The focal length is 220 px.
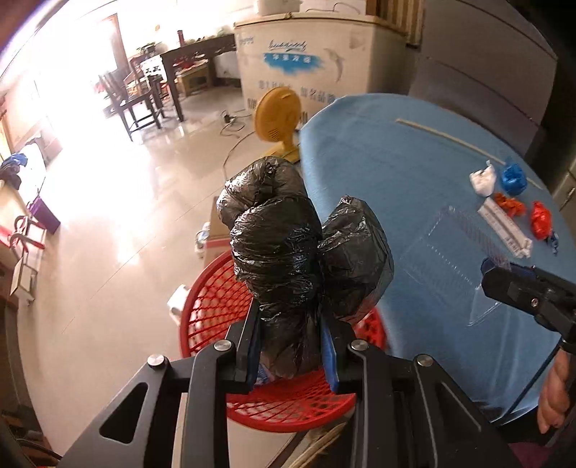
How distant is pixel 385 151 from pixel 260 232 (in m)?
0.331

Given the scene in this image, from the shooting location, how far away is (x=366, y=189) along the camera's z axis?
0.888 feet

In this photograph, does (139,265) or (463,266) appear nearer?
(463,266)

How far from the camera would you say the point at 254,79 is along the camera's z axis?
1.275 meters

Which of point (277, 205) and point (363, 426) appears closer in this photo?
point (363, 426)

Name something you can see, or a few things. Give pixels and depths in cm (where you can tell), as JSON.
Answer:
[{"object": "pale stick", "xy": [451, 138], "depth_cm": 37.7}, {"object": "chest freezer", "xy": [298, 54]}, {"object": "blue-covered table", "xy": [378, 162], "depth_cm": 30.4}, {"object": "red wad", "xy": [540, 221]}, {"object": "yellow fan", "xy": [277, 115], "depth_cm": 102.7}, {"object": "red mesh basket", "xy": [212, 306]}]

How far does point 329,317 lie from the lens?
0.307 ft

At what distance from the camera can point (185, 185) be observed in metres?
1.253

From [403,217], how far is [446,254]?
71 millimetres

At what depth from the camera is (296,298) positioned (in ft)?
0.313

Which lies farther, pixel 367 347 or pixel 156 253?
pixel 156 253

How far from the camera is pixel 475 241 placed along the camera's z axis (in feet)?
0.723

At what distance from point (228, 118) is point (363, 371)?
1.965 m

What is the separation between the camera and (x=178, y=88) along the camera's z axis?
236.0 centimetres

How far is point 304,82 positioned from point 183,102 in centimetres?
206.4

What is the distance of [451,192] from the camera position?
10.66 inches

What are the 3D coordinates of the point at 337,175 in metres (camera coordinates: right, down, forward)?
(0.071, -0.098, 0.286)

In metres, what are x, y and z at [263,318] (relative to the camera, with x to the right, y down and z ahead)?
(-0.010, 0.032, 0.097)
